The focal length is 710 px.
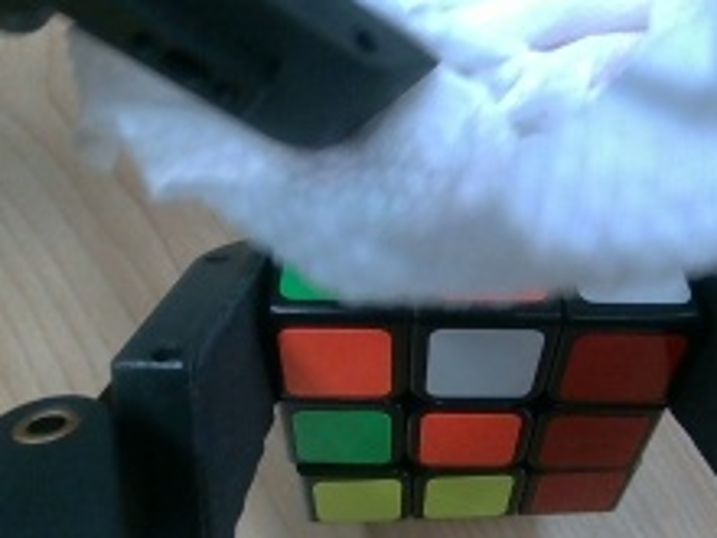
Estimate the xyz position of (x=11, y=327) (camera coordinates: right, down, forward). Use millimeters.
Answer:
(-80, 14, 169)

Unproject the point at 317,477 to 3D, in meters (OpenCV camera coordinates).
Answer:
(-0.006, 0.030, 0.104)

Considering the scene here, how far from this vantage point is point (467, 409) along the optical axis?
0.300 ft

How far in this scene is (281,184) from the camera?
91mm

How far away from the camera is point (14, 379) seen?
0.535ft

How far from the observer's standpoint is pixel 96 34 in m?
0.080

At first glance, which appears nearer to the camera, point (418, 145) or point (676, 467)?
point (418, 145)

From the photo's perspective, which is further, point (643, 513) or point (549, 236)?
point (643, 513)

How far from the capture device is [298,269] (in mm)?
84

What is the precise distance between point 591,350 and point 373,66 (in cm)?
4.3

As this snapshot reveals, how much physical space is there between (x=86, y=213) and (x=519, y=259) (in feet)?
0.459

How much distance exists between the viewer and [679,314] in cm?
8.2

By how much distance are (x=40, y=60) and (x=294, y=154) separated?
15.8cm

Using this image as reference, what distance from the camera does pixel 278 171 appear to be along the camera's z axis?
3.59 inches

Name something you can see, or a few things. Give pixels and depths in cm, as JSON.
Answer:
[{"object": "crumpled white wipe", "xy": [529, 115], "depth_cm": 8.6}, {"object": "puzzle cube", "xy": [454, 415], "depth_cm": 9.2}]

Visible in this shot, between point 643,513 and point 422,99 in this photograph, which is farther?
point 643,513

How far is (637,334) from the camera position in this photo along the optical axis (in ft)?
0.272
